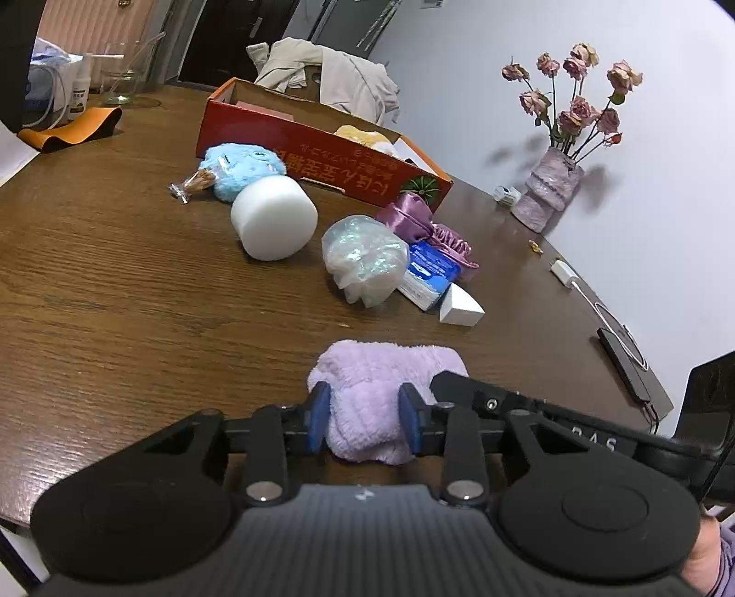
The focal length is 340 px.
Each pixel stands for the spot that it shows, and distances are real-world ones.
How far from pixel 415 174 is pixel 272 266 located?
0.814ft

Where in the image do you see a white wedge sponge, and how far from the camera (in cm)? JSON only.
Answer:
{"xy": [459, 307], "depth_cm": 29.3}

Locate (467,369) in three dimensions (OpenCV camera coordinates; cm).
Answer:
(8.3, 5.1, 26.8)

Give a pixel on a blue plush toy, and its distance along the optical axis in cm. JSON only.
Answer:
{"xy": [243, 167], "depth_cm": 28.6}

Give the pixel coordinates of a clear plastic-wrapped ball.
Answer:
(364, 256)

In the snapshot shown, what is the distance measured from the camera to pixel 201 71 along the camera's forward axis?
3369mm

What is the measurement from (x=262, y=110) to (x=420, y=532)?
0.579m

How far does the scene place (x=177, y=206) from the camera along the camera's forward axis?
0.253 metres

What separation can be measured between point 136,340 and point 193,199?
0.165 metres

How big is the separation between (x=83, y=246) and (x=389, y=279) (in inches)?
8.66

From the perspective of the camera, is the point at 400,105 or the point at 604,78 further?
the point at 400,105

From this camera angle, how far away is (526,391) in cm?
28.3

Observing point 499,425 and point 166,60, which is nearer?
point 499,425

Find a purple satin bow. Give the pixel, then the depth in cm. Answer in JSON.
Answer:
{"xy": [415, 220], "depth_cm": 33.0}

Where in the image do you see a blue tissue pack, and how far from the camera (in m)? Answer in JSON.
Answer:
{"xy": [429, 271], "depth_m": 0.301}

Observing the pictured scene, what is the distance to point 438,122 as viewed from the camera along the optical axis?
1485 millimetres

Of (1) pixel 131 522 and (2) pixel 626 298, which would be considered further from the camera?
(2) pixel 626 298

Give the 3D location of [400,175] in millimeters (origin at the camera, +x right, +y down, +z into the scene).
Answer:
(43, -164, 409)

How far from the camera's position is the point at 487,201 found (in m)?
0.847

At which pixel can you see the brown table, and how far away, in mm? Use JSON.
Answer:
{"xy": [115, 299], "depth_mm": 164}

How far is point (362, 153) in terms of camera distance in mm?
376

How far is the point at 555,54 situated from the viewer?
859mm

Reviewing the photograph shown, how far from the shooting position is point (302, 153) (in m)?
0.360
